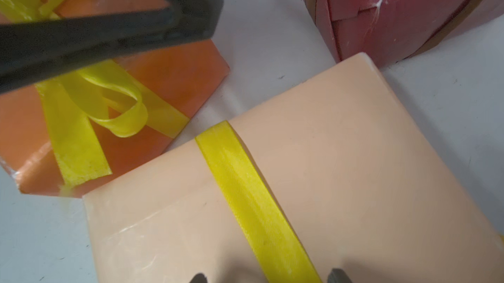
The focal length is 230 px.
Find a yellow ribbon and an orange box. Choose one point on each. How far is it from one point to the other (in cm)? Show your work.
Yellow ribbon: at (286, 265), depth ≈ 10.5 cm
Orange box: at (183, 71), depth ≈ 16.1 cm
Gap across the image ≈ 11.5 cm
Depth gap = 16.1 − 10.5 = 5.6 cm
Total distance = √(gap across the image² + depth gap²) = √(11.5² + 5.6²) = 12.8 cm
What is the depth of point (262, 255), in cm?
10.7
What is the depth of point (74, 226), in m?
0.185
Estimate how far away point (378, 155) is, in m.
0.115
